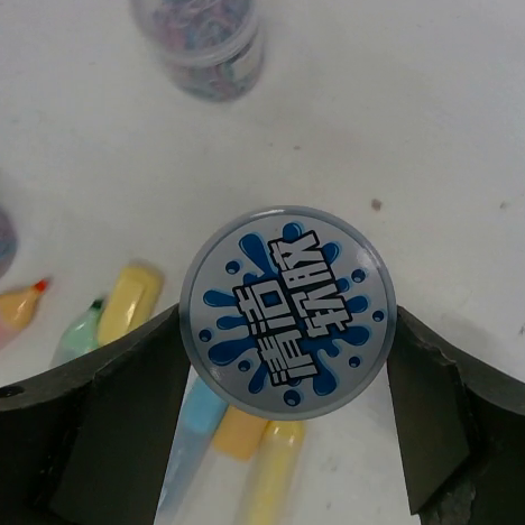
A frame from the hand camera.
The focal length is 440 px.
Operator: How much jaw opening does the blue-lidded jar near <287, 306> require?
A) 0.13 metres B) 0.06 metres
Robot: B) 0.06 metres
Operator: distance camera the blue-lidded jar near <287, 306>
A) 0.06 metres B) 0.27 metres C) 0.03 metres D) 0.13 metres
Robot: D) 0.13 metres
